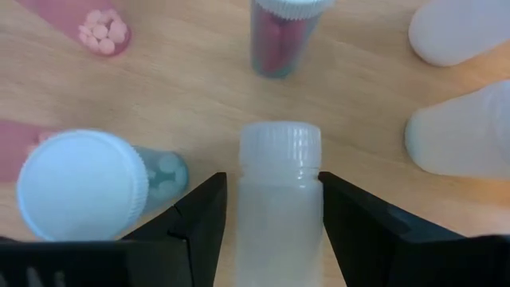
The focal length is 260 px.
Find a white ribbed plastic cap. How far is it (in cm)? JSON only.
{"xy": [280, 143], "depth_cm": 8.6}
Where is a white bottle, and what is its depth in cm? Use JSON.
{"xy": [279, 255], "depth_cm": 8.1}
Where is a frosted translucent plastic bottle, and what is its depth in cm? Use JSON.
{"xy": [457, 130], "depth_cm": 9.0}
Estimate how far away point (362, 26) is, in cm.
12.6
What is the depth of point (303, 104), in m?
0.123
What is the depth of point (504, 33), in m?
0.094
